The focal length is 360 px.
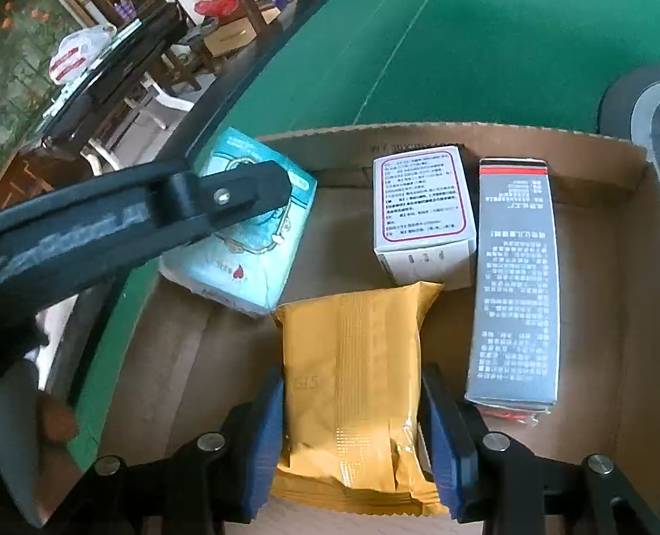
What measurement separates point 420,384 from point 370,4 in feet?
1.171

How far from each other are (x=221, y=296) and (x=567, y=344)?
0.466 feet

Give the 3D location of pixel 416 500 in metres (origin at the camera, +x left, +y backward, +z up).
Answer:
(-0.024, -0.085, -0.066)

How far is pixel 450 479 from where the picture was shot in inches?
2.63

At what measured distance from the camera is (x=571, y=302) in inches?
4.35

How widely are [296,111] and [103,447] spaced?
9.34 inches

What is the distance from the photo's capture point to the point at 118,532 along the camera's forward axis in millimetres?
47

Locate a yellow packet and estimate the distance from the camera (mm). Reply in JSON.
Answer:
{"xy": [352, 344], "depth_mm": 107}

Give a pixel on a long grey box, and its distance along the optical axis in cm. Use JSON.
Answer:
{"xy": [516, 280], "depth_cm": 10.0}

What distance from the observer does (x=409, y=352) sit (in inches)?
3.93

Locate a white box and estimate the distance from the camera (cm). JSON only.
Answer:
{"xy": [422, 204], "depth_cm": 12.2}

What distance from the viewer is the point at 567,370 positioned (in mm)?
101

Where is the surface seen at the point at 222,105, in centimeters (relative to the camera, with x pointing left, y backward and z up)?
(9.4, -28.3, 14.1)

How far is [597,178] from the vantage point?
0.111 m

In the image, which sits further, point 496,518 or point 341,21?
point 341,21

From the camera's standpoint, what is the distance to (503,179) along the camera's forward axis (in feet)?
0.390

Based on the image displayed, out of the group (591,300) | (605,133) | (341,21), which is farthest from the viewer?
(341,21)

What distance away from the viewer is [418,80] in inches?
8.06

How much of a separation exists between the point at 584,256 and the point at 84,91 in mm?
1446

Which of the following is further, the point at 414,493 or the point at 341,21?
the point at 341,21
